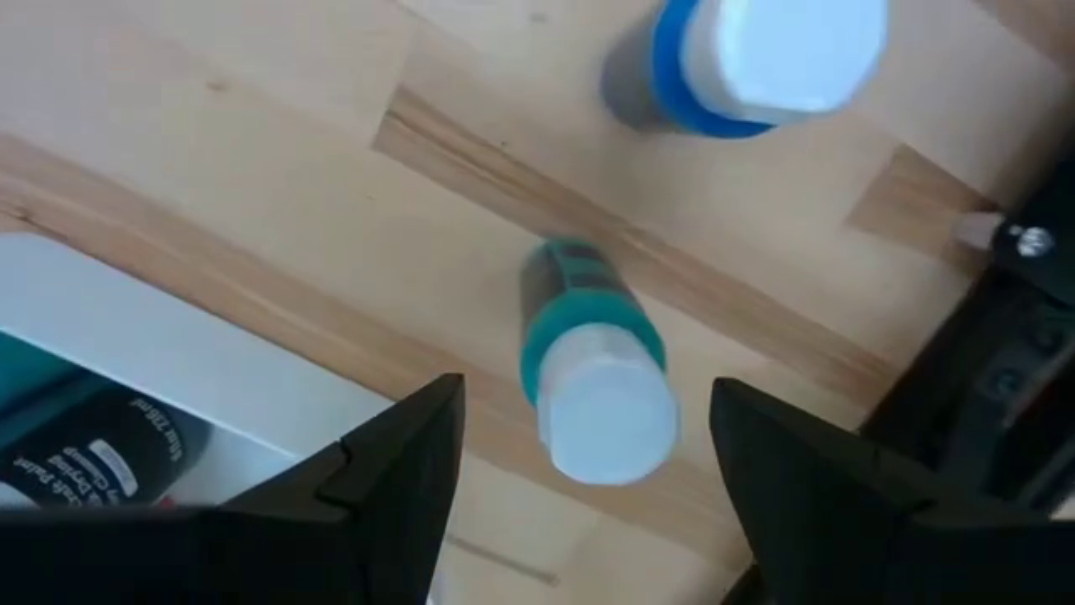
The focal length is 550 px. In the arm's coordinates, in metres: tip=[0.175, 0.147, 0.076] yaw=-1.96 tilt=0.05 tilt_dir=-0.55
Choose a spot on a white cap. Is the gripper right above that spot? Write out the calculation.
White cap: pixel (607, 400)
Spot straight below the gripper: (591, 398)
Gap right in the picture ≈ 0.002 m
Gap up in the picture ≈ 0.003 m
Picture right, in the arm's axes = (cos(yaw), sin(yaw)) = (cos(-1.96), sin(-1.96)) = (-0.379, -0.925)
Picture up, in the arm's axes = (-sin(yaw), cos(yaw)) = (0.925, -0.379)
Move = gap right × picture right + gap up × picture up = 0.002 × (-0.379, -0.925) + 0.003 × (0.925, -0.379) = (0.002, -0.003) m
Goal = tip + move = (0.175, 0.147) + (0.002, -0.003) = (0.177, 0.144) m
Distance to move = √(0.002² + (-0.003)²) = 0.004 m
Lined up (within 0.02 m)? 0.004 < 0.02, so yes
